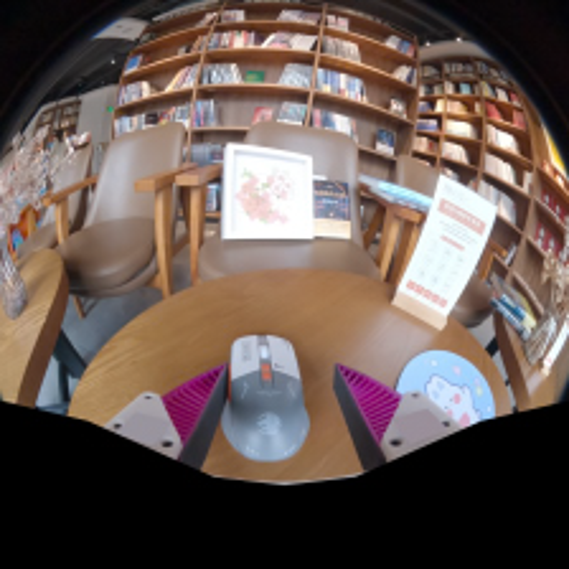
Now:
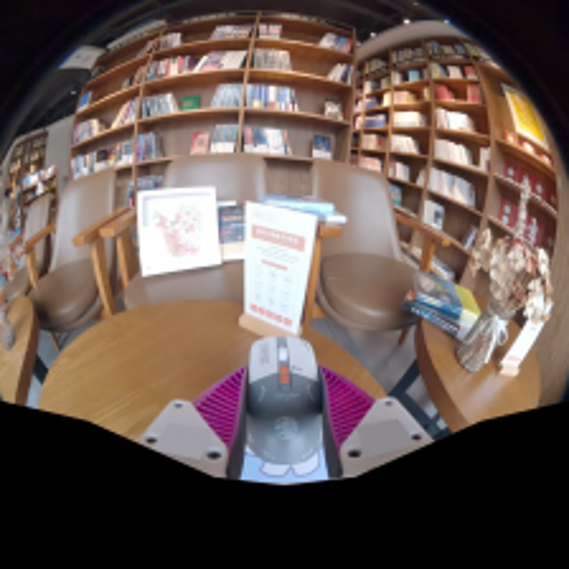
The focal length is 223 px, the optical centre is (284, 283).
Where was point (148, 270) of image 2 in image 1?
[232, 233]
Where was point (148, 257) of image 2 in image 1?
[233, 218]
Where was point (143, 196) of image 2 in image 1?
[234, 149]
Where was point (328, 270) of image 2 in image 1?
hidden
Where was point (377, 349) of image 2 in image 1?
hidden
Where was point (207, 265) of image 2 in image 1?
[297, 238]
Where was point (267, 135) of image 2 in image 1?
[336, 121]
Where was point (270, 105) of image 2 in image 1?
[340, 92]
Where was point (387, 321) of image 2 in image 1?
[464, 317]
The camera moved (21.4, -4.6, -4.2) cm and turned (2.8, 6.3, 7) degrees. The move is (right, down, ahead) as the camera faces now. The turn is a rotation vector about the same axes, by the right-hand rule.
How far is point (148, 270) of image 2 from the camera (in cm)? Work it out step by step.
In image 1: (232, 233)
Lens distortion: too large to triangulate
Depth by eye ≈ 63.1 cm
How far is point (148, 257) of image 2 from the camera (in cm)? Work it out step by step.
In image 1: (233, 218)
Lens distortion: too large to triangulate
Depth by eye ≈ 62.9 cm
